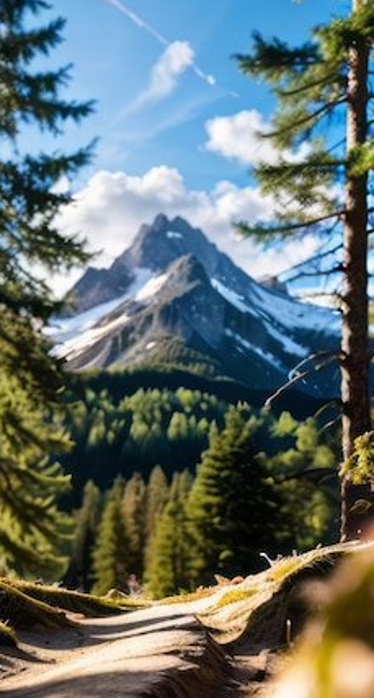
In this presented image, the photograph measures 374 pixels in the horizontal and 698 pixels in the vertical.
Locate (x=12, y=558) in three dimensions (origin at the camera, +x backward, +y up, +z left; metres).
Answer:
(-16.25, -5.78, 4.81)

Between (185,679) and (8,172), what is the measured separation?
10.2 meters

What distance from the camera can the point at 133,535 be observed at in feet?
204

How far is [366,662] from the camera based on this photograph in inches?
31.2

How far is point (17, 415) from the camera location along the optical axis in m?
14.7

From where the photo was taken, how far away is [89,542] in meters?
78.1

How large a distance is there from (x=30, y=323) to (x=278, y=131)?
22.5ft

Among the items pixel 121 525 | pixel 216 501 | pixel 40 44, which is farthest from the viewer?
pixel 121 525

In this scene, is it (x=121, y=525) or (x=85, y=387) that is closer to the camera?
(x=85, y=387)

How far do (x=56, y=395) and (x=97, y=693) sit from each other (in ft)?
34.7

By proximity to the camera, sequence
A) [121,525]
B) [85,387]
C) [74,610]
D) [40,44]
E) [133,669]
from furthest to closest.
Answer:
[121,525] > [85,387] > [40,44] > [74,610] > [133,669]

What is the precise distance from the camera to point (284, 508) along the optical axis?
3210 centimetres

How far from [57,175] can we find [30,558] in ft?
34.8

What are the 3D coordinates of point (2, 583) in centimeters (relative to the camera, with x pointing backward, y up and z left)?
(-715, -285, 224)

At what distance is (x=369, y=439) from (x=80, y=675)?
6230 mm

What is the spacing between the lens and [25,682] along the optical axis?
4.25m

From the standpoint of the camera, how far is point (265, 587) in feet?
23.7

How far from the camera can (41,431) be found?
59.4 feet

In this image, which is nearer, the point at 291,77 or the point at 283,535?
the point at 291,77

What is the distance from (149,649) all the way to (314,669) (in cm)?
396

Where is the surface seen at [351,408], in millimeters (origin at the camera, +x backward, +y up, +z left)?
(-11133, -1105, -3024)

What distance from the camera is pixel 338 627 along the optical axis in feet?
2.76

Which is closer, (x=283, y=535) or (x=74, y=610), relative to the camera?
(x=74, y=610)
